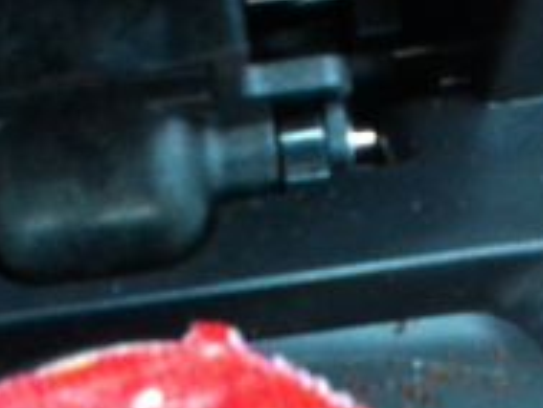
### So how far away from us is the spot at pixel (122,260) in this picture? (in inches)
Around 3 in.

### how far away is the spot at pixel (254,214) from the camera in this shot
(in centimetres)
Close to 9 cm.

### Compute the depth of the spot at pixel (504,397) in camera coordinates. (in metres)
About 0.09 m.

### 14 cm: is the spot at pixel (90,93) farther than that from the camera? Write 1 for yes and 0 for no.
0

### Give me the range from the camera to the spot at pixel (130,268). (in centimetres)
Its depth is about 9 cm.

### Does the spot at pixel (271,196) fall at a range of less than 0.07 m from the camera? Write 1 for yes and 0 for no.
0

